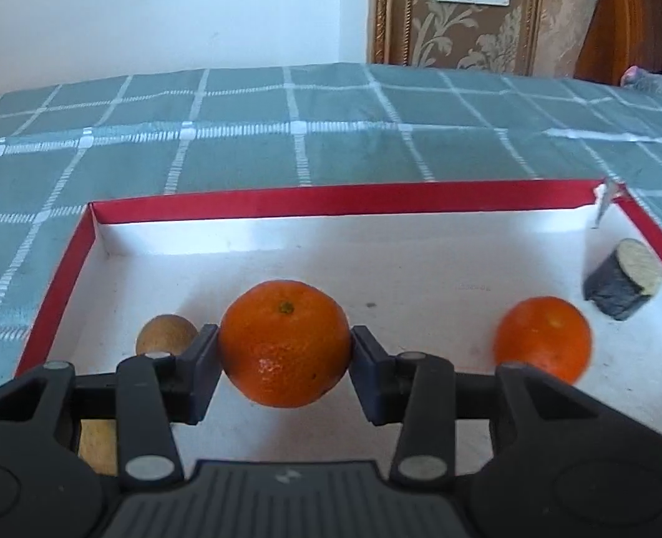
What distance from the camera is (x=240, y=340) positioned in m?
0.14

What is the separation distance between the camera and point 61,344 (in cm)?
17.5

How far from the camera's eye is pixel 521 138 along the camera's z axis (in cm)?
38.7

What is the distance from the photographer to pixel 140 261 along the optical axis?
0.23m

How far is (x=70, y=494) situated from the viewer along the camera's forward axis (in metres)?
0.05

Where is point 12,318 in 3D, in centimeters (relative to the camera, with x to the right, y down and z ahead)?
(-16.3, 3.0, 20.0)

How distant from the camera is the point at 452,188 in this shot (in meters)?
0.25

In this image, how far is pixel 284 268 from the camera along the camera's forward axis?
9.33 inches

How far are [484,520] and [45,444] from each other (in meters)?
0.06

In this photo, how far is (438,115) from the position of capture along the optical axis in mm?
409

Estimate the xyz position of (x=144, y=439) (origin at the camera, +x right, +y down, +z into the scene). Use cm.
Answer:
(-3.1, 3.0, 7.1)

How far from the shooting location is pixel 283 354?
13.3 cm

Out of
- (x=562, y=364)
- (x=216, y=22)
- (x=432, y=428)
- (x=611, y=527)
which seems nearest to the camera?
(x=611, y=527)

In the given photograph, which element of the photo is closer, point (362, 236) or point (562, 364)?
point (562, 364)

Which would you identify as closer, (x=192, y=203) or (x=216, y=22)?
(x=192, y=203)

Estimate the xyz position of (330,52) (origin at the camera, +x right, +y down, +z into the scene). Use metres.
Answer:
(0.004, -0.385, 0.768)

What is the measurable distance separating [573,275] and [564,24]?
0.96m

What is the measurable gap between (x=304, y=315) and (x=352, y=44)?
712mm

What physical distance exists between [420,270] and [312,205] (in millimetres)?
66

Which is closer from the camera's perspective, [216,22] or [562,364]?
[562,364]

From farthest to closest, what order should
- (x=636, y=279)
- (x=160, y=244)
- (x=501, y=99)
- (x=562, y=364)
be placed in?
1. (x=501, y=99)
2. (x=160, y=244)
3. (x=636, y=279)
4. (x=562, y=364)

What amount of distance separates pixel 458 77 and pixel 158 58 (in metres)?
0.47

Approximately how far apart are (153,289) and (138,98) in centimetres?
28.8
